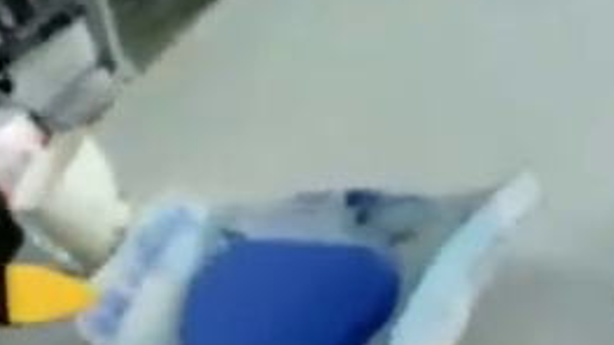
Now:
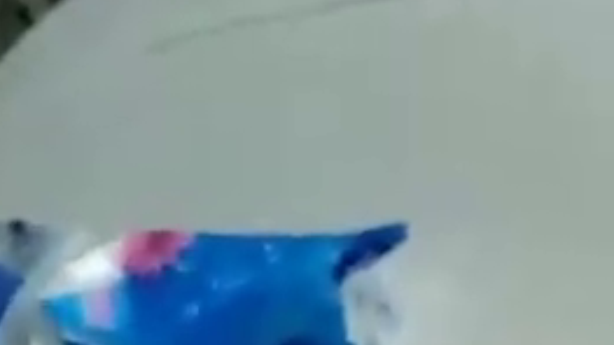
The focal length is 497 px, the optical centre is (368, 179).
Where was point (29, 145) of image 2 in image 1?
[323, 81]
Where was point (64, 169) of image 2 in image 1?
[411, 110]
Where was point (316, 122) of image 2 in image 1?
out of view
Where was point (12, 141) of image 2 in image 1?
[288, 75]
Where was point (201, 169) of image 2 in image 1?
out of view
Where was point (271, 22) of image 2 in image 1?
out of view
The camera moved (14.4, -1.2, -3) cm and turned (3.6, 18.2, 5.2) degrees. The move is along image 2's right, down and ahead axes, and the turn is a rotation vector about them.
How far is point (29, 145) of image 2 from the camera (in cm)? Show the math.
Match in image 1: (323, 81)
Lens distortion: too large to triangulate
Depth ~ 34.4 cm
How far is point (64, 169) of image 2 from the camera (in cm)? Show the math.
Match in image 1: (411, 110)
Lens distortion: too large to triangulate
Depth ~ 29.3 cm
